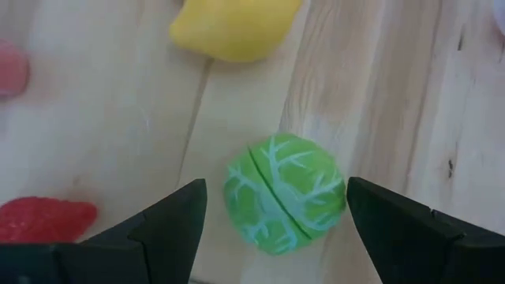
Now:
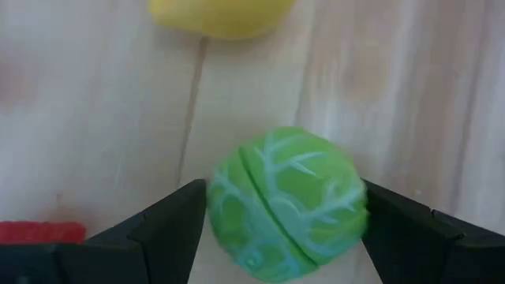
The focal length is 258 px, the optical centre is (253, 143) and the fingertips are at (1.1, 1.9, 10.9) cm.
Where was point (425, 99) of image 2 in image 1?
[383, 118]
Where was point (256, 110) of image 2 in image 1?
[247, 120]
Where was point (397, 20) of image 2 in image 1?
[364, 57]
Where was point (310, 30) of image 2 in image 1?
[295, 60]
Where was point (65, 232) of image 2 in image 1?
[80, 211]
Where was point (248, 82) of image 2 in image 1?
[243, 98]
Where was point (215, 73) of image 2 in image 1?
[216, 89]
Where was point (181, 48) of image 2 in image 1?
[189, 67]
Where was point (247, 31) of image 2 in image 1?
[250, 56]
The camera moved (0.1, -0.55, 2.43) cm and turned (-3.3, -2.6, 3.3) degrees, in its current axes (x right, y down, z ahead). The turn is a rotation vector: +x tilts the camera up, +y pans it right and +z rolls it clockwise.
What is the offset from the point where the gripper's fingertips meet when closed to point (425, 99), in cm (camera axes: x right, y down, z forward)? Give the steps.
In image 1: (383, 118)
Lens distortion: small
Without the rotation = (383, 118) rotated by (3.3, 2.6, -3.3) degrees = (397, 94)
Parallax in x = 397 − 425 = -28 px
Pixels from centre = 397 − 253 = 144 px
Depth = (focal length × move right − pixels from centre × move ahead) / parallax = (258 × 0.1 − 144 × 2.43) / (-28) = (25.8 − 349.92) / (-28) = -324.12 / (-28) = 11.6 cm
Right of the camera = (x − centre x) × depth / focal length = (425 − 253) × 11.6 / 258 = 7.7 cm
Down from the camera = (y − centre y) × depth / focal length = (99 − 143) × 11.6 / 258 = -2.0 cm
From the fingertips = (right, down, depth) − fingertips = (7.7, -2.0, 11.6) − (1.1, 1.9, 10.9) = (6.6, -3.9, 0.7) cm
Between the fingers? no
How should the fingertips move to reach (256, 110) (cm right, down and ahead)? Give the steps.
In image 1: (247, 120)
Lens distortion: small
Without the rotation = (247, 120) rotated by (3.3, 2.6, -3.3) degrees = (257, 105)
Parallax in y = 105 − 110 = -5 px, too small to triangulate
Depth ≈ 11.3 cm
Right of the camera = (x − centre x) × depth / focal length = (256 − 253) × 11.3 / 258 = 0.1 cm
Down from the camera = (y − centre y) × depth / focal length = (110 − 143) × 11.3 / 258 = -1.4 cm
From the fingertips = (right, down, depth) − fingertips = (0.1, -1.4, 11.3) − (1.1, 1.9, 10.9) = (-1.0, -3.3, 0.4) cm
Between the fingers? no
